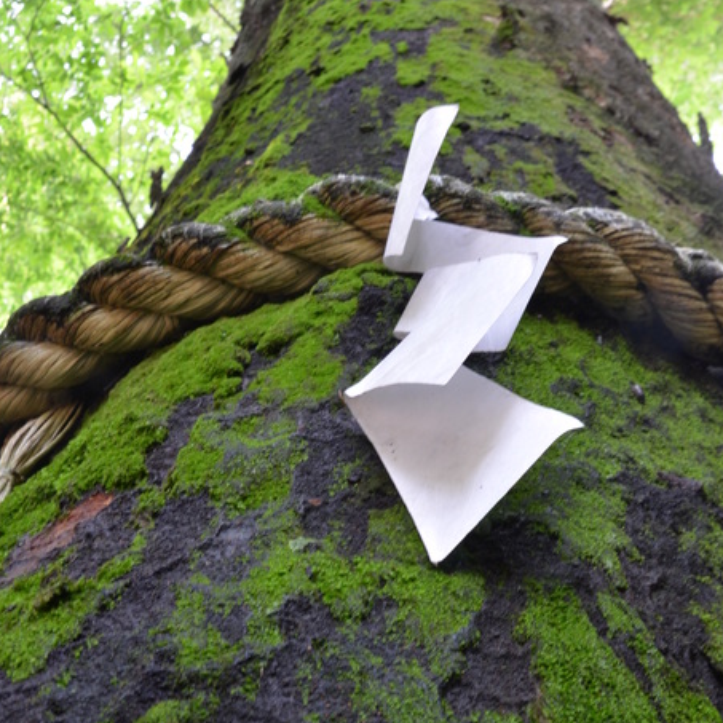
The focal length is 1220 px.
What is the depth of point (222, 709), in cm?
49.8
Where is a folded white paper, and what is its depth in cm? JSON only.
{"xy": [430, 377], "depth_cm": 59.6}
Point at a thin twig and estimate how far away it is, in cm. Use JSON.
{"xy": [71, 136], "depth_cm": 258.0}
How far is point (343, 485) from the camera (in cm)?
61.0
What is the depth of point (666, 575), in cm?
62.7
